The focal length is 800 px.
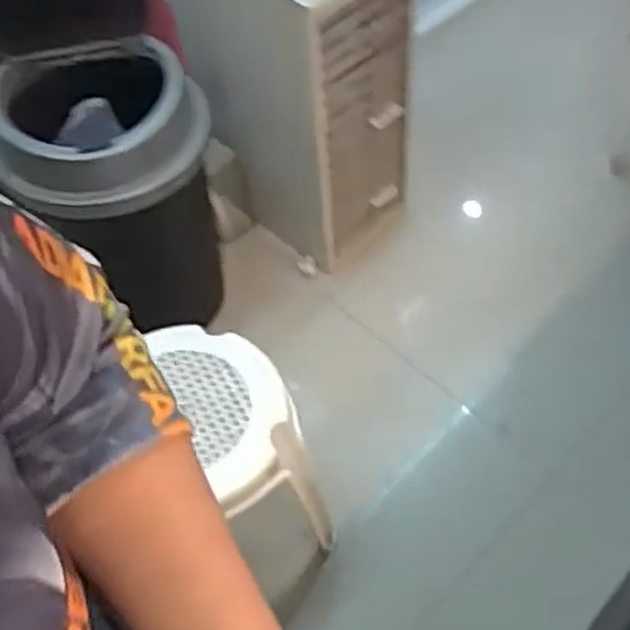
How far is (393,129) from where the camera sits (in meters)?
1.79

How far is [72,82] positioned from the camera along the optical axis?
155.4cm

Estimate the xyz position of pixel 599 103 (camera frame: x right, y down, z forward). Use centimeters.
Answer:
(73.5, -54.1, 203.4)

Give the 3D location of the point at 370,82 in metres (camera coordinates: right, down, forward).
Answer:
(0.118, -0.462, 1.644)

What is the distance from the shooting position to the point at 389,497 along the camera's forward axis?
172.2 cm

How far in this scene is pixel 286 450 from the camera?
121.2 centimetres

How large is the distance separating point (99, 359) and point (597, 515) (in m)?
1.36

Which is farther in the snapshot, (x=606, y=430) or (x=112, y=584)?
(x=606, y=430)

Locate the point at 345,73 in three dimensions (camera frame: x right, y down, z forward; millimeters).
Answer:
(63, -449, 1542)

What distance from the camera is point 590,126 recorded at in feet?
6.85

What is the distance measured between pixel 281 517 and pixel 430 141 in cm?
136.6

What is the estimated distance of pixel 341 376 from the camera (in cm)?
187.8

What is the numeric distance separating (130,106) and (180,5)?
0.682ft

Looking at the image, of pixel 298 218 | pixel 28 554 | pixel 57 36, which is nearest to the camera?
pixel 28 554

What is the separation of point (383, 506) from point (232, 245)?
0.74 meters

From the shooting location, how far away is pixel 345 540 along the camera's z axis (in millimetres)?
1696

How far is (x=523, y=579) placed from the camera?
153.8cm

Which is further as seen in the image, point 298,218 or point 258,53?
point 298,218

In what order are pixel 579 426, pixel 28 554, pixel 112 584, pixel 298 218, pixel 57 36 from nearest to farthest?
pixel 28 554
pixel 112 584
pixel 57 36
pixel 579 426
pixel 298 218

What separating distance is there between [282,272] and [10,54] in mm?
738

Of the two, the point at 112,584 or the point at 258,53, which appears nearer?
the point at 112,584

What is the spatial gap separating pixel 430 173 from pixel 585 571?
1.23 meters

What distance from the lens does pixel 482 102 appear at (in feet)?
7.22
